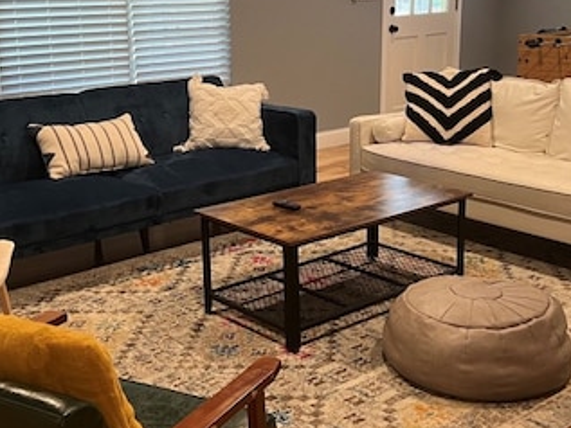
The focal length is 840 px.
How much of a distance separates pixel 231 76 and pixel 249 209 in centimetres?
267

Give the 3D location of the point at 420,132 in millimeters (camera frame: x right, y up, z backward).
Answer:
(764, 465, -4739)

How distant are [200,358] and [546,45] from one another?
12.7ft

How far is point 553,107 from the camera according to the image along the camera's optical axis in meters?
4.47

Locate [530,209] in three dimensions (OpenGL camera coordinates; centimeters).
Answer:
(114, 2, -391)

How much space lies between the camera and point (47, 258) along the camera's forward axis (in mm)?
4310

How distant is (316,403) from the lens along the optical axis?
110 inches

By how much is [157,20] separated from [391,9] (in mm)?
2233

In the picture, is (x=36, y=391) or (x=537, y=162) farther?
(x=537, y=162)

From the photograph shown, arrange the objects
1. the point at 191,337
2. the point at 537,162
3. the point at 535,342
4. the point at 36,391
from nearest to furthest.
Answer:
the point at 36,391, the point at 535,342, the point at 191,337, the point at 537,162

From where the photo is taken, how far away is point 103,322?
3450mm

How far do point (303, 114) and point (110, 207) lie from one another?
128 centimetres

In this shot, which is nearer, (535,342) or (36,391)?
(36,391)

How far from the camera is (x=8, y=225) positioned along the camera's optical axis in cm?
358

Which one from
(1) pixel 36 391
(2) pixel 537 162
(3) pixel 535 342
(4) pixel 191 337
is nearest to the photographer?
(1) pixel 36 391

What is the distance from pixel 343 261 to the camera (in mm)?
4055

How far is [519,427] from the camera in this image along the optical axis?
2.65 metres

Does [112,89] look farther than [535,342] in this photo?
Yes

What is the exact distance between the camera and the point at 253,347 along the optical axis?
10.5 feet

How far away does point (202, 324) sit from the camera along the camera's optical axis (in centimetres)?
341

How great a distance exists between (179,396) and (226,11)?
168 inches

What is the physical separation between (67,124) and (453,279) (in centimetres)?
227

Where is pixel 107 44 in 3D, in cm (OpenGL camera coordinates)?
(-114, 109, -533)
